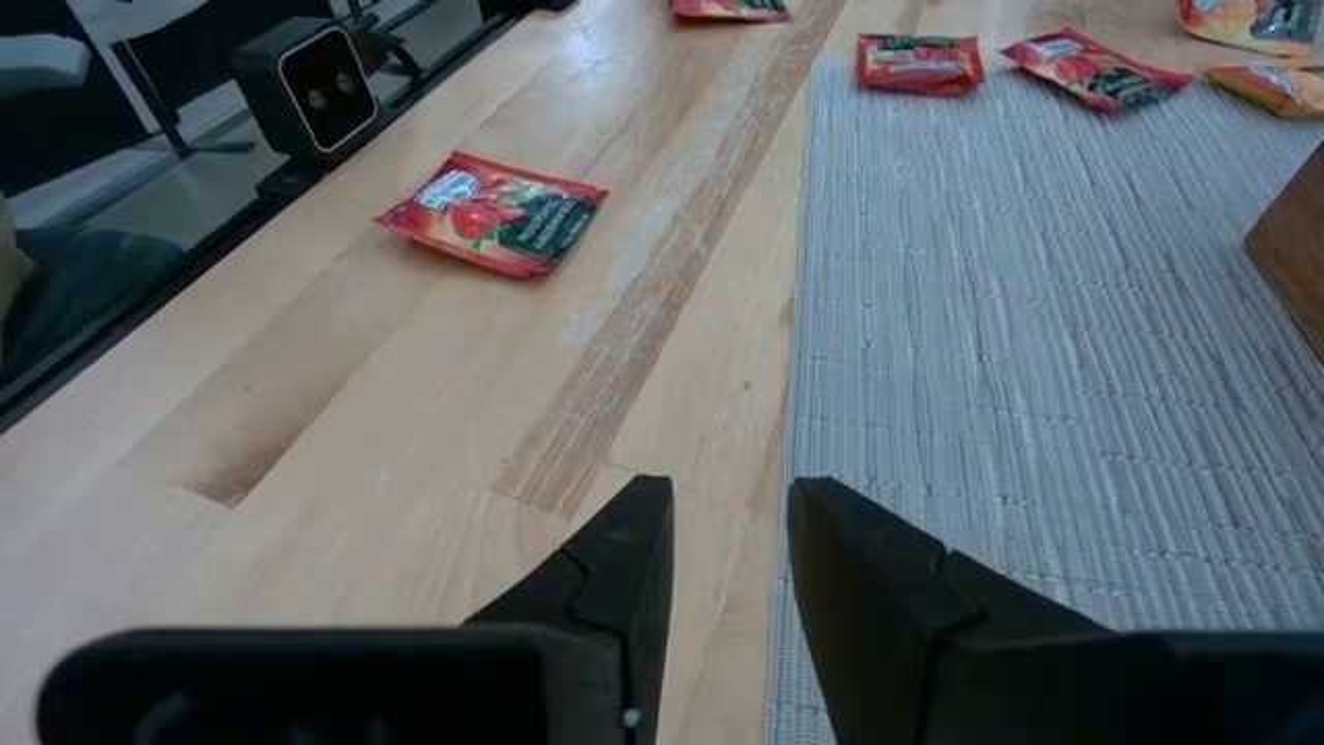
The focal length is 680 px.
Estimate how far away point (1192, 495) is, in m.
0.19
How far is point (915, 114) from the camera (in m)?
0.33
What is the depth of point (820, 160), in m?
0.31
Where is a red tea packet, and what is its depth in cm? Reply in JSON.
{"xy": [1114, 83], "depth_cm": 33.9}
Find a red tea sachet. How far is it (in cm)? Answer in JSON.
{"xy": [931, 65], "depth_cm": 35.2}
